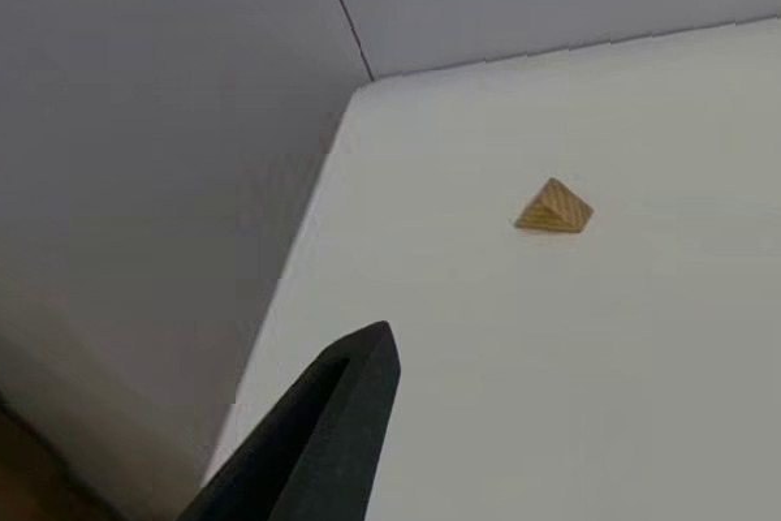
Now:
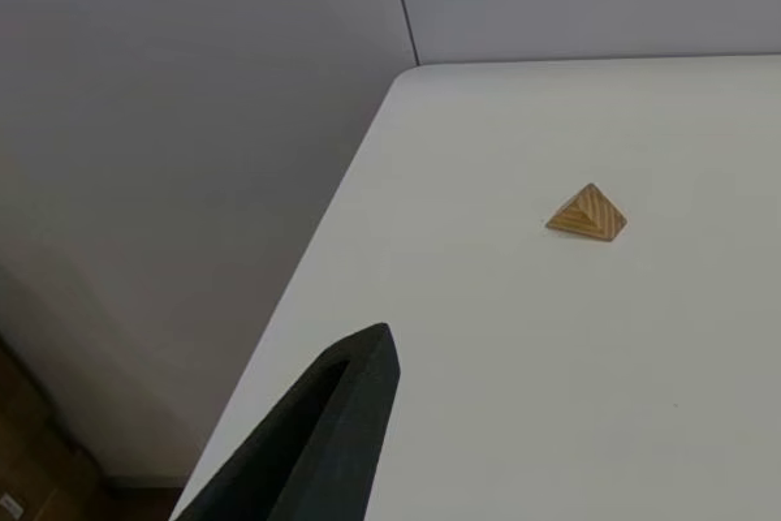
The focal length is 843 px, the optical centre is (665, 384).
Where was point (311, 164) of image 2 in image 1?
[281, 193]
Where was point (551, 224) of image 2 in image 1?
[519, 223]
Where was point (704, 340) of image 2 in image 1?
[681, 319]
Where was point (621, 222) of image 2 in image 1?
[587, 212]
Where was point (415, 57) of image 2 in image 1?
[368, 73]
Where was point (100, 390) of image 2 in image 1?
[106, 441]
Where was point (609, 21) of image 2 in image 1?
[556, 13]
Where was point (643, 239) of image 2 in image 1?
[613, 227]
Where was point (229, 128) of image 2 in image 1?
[196, 167]
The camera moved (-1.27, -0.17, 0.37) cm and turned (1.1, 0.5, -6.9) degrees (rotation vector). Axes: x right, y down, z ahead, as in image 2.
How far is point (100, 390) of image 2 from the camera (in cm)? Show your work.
Same point in image 1: (106, 441)
Lens distortion: small
Corrected for the turn = (106, 441) rotated by (-1.1, -0.5, 6.9) degrees = (91, 389)
Parallax in x = 91 - 100 = -9 px, too small to triangulate
Depth by eye ≈ 106.7 cm
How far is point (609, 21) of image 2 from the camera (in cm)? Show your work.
Same point in image 1: (556, 13)
Lens distortion: small
Corrected for the turn = (556, 13) rotated by (-1.1, -0.5, 6.9) degrees = (594, 21)
Parallax in x = 594 - 609 = -15 px
Pixels from centre = 594 - 665 = -71 px
Depth = (focal length * move right - pixels from centre * move ahead) / parallax = (843 * (-1.27) - (-71) * 0.37) / (-15) = (-1070.61 - (-26.27)) / (-15) = -1044.34 / (-15) = 69.6 cm
